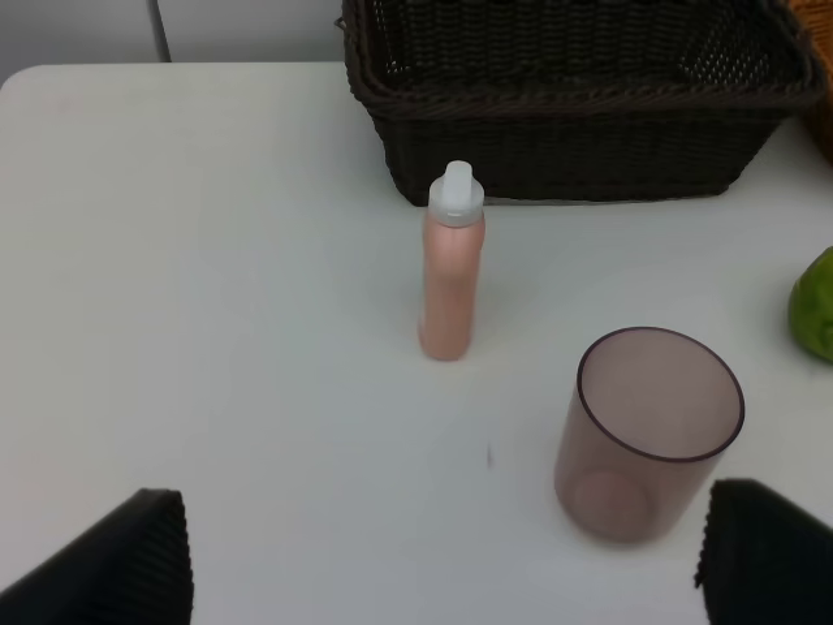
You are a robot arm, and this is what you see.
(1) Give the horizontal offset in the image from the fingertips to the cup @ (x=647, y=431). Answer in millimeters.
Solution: 111 mm to the right
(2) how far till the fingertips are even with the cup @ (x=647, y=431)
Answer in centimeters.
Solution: 24.3 cm
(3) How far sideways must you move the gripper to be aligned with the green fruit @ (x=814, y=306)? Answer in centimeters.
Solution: 22.3 cm to the right
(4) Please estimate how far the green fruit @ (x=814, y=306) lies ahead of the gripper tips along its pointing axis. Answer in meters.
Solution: 0.321 m
